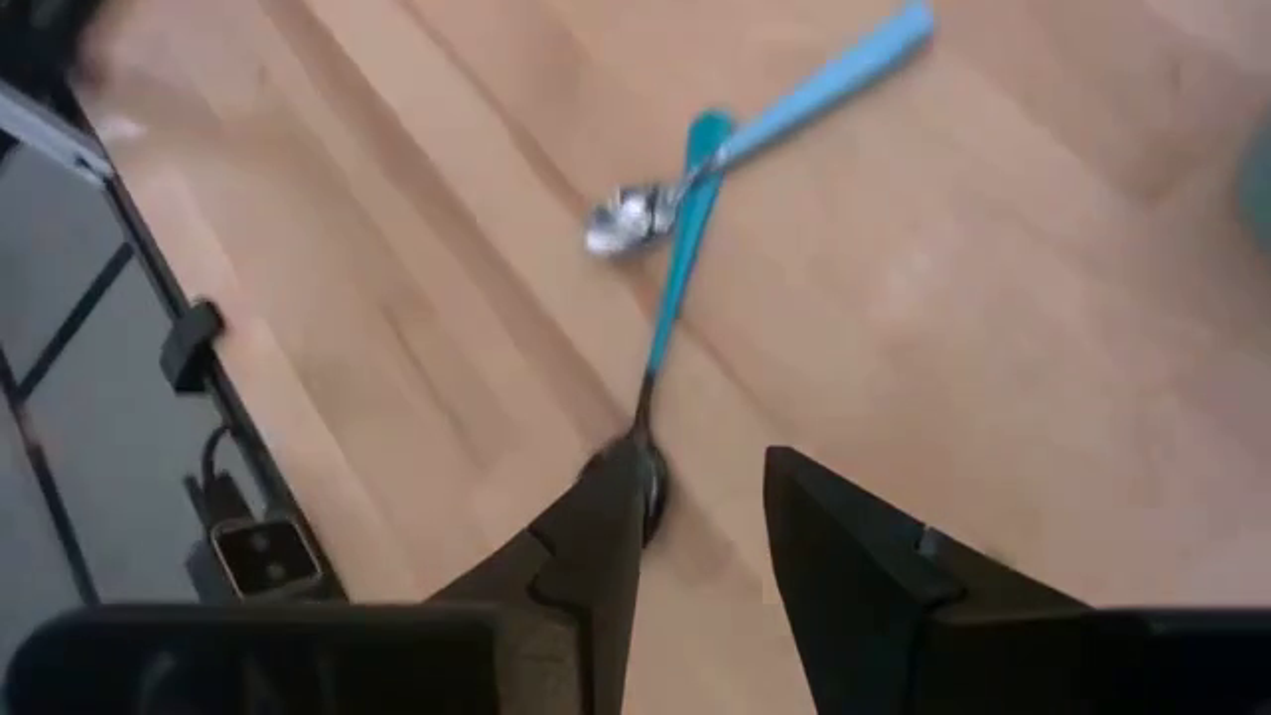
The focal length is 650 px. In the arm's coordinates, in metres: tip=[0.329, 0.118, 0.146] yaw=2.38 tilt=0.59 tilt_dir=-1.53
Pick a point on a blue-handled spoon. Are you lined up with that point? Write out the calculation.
Blue-handled spoon: pixel (632, 219)
Going straight down, the gripper lands at: (839, 425)
Offset right in the picture: about -0.084 m
Offset up in the picture: about 0.087 m
Picture right, in the arm's axes = (cos(yaw), sin(yaw)) = (cos(2.38), sin(2.38)) = (-0.724, 0.690)
Picture up, in the arm's axes = (-sin(yaw), cos(yaw)) = (-0.690, -0.724)
Move = offset right * picture right + offset up * picture up = -0.084 * (-0.724, 0.690) + 0.087 * (-0.690, -0.724) = (0.001, -0.121) m
New position = tip + move = (0.329, 0.118) + (0.001, -0.121) = (0.330, -0.003) m
Distance to move = sqrt(0.001^2 + (-0.121)^2) = 0.121 m
Lined up (within 0.02 m)? 0.121 >= 0.02, so no
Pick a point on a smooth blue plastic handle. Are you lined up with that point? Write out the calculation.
Smooth blue plastic handle: pixel (880, 52)
Going straight down, the gripper lands at: (839, 425)
Offset right in the picture: about 0.017 m
Offset up in the picture: about 0.142 m
Picture right, in the arm's axes = (cos(yaw), sin(yaw)) = (cos(2.38), sin(2.38)) = (-0.724, 0.690)
Picture up, in the arm's axes = (-sin(yaw), cos(yaw)) = (-0.690, -0.724)
Move = offset right * picture right + offset up * picture up = 0.017 * (-0.724, 0.690) + 0.142 * (-0.690, -0.724) = (-0.110, -0.091) m
New position = tip + move = (0.329, 0.118) + (-0.110, -0.091) = (0.219, 0.027) m
Distance to move = sqrt((-0.110)^2 + (-0.091)^2) = 0.143 m
Lined up (within 0.02 m)? 0.143 >= 0.02, so no
